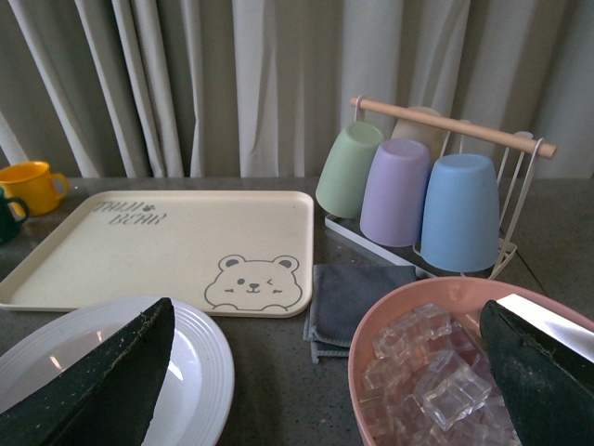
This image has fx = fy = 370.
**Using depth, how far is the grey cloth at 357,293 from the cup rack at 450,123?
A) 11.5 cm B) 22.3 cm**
B) 22.3 cm

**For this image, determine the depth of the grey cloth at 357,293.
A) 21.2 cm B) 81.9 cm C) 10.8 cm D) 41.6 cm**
D) 41.6 cm

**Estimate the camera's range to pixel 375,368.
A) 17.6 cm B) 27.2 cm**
B) 27.2 cm

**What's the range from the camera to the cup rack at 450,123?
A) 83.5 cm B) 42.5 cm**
B) 42.5 cm

